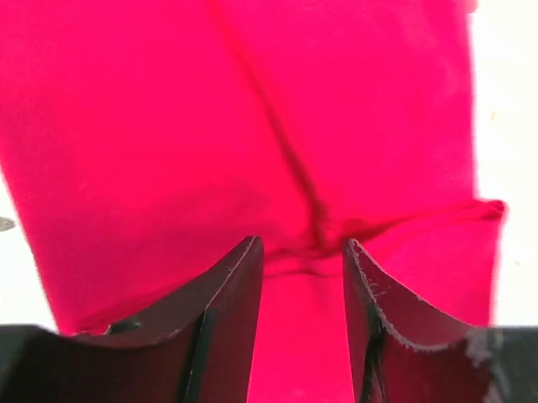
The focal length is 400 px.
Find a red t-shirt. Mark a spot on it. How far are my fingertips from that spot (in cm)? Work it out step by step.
Where the fingertips would meet: pixel (301, 246), depth ≈ 14.8 cm
Red t-shirt: pixel (202, 90), depth ≈ 16.5 cm
Ahead = object depth - fingertip depth = 16.5 - 14.8 = 1.7 cm
Right of the fingertips ≈ -4.2 cm
Down from the fingertips ≈ -6.2 cm
Straight-line distance = √(ahead² + right² + down²) = √(1.7² + (-4.2)² + (-6.2)²) = 7.7 cm
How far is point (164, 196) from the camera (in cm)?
16.5
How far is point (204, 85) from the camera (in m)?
0.165
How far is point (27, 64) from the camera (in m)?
0.136
